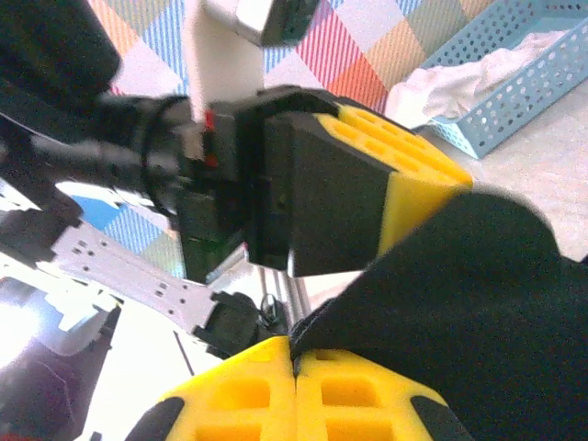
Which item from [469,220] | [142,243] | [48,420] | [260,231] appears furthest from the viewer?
[48,420]

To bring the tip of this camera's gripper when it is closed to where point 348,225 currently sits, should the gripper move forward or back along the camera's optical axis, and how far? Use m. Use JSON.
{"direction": "forward", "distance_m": 0.031}

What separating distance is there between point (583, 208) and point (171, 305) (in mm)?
476

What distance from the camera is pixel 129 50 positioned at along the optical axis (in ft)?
1.858

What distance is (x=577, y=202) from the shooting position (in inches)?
15.31

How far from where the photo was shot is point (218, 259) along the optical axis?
0.135m

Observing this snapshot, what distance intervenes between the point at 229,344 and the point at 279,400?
414 millimetres

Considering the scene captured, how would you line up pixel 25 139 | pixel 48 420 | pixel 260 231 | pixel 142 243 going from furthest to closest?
pixel 48 420, pixel 142 243, pixel 25 139, pixel 260 231

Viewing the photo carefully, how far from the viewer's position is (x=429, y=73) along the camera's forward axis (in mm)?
552

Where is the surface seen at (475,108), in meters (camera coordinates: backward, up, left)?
(-0.467, 0.147, -0.242)

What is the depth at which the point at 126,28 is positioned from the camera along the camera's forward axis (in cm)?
54.9

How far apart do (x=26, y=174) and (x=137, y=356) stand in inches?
30.82

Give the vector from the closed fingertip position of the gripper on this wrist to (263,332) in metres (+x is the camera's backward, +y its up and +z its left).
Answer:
(-0.420, -0.122, 0.039)

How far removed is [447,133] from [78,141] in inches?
20.21

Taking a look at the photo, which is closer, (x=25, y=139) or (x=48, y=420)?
(x=25, y=139)

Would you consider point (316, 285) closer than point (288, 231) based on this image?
No

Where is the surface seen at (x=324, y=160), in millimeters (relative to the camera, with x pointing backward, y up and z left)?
(-117, 20, -11)

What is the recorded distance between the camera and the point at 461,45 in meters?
0.615

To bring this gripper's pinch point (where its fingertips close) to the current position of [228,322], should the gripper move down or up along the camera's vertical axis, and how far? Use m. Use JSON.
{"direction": "down", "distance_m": 0.092}

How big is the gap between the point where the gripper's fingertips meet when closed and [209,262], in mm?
55

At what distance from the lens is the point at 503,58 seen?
1.630 ft

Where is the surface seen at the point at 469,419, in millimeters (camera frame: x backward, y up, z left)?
(-102, -56, -51)

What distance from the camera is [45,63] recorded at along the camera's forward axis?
0.131m

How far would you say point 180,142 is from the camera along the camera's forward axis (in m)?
0.122

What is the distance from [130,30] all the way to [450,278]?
0.624m

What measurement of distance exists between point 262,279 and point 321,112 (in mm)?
571

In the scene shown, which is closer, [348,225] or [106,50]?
[348,225]
